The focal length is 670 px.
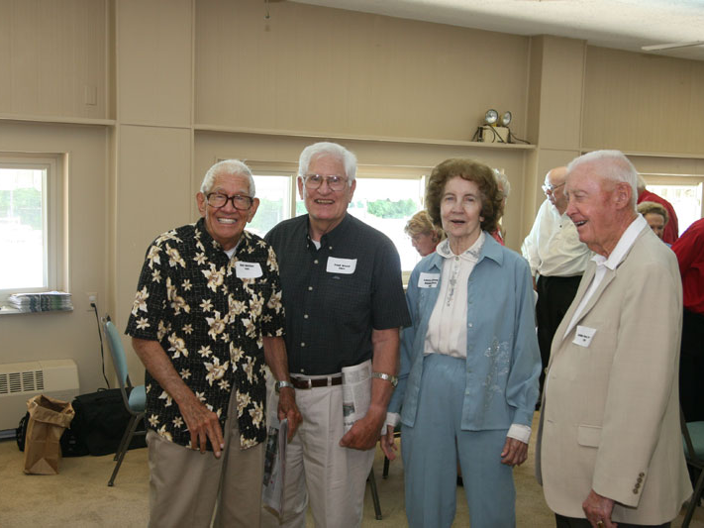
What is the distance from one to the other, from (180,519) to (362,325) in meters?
0.84

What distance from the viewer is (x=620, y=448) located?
1.68 metres

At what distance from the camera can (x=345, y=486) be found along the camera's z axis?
228 centimetres

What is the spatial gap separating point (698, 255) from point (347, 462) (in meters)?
2.53

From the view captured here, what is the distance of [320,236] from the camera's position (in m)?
2.34

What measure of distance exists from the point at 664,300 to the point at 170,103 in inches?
159

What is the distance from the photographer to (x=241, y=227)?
7.00ft

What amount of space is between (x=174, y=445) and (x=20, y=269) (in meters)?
3.58

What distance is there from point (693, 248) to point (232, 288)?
279 centimetres

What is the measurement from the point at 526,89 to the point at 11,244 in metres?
4.86

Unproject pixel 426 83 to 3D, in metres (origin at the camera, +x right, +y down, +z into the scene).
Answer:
(0.69, -1.67, 6.24)

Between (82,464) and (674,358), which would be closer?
(674,358)

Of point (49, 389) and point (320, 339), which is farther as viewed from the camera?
point (49, 389)

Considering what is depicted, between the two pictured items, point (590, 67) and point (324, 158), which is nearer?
point (324, 158)

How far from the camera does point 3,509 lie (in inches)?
140

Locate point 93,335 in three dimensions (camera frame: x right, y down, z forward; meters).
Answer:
(-1.97, 0.54, 5.11)

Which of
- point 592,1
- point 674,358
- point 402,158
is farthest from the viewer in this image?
point 402,158

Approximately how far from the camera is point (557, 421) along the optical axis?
1.85 m

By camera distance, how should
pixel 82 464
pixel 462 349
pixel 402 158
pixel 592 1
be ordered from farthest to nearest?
1. pixel 402 158
2. pixel 592 1
3. pixel 82 464
4. pixel 462 349

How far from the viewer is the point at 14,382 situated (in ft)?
15.3

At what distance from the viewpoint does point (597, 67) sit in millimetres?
6990

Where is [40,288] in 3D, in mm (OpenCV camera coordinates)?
(-2360, 187, 5061)

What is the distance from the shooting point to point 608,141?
23.4 feet
